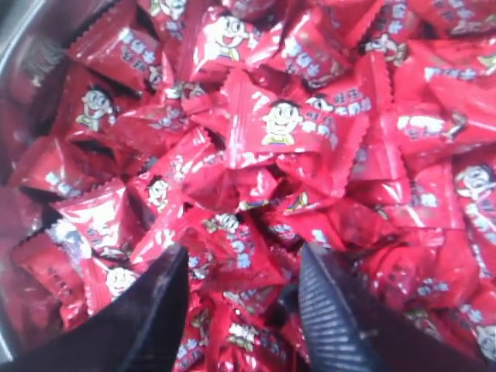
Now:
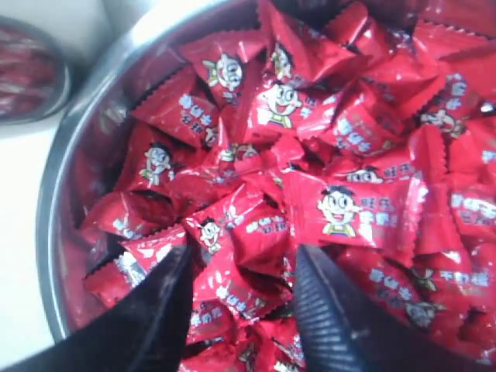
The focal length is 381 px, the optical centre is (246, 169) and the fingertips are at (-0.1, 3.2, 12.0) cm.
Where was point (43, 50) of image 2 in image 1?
out of view
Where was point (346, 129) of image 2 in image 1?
[294, 49]
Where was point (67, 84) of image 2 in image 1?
out of view
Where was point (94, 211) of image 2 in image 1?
[23, 164]
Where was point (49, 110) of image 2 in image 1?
out of view
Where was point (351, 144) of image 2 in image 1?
[300, 67]
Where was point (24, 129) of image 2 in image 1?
out of view
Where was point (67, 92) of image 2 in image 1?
out of view
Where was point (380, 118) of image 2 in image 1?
[327, 37]
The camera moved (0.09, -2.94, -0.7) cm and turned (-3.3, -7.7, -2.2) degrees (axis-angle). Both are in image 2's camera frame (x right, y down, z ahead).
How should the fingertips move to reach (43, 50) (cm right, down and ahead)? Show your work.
Match in image 1: out of view, so can't triangulate
Estimated depth ≈ 11.8 cm
Right of the camera = (x − centre x) × depth / focal length = (43 − 246) × 11.8 / 381 = -6.3 cm
Down from the camera = (y − centre y) × depth / focal length = (50 − 169) × 11.8 / 381 = -3.7 cm
Offset = (right, down, depth) − fingertips = (-6.3, -3.7, 11.8) − (-0.1, 3.2, 12.0) = (-6.2, -6.9, -0.2) cm
Between the fingers? no
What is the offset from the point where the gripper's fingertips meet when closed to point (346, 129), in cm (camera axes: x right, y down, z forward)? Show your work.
Match in image 1: (294, 49)
Lens distortion: small
Without the rotation = (294, 49) rotated by (3.3, 7.7, 2.2) degrees = (354, 24)
Disparity in y = 24 − 129 = -105 px
Pixels from centre = 24 − 169 = -145 px
Depth = (focal length × move down − pixels from centre × move ahead) / disparity = (381 × (-2.94) − (-145) × (-0.7)) / (-105) = (-1120.14 − 101.5) / (-105) = -1221.64 / (-105) = 11.6 cm
Right of the camera = (x − centre x) × depth / focal length = (346 − 246) × 11.6 / 381 = 3.0 cm
Down from the camera = (y − centre y) × depth / focal length = (129 − 169) × 11.6 / 381 = -1.2 cm
Offset = (right, down, depth) − fingertips = (3.0, -1.2, 11.6) − (-0.1, 3.2, 12.0) = (3.1, -4.4, -0.4) cm
Between the fingers? no
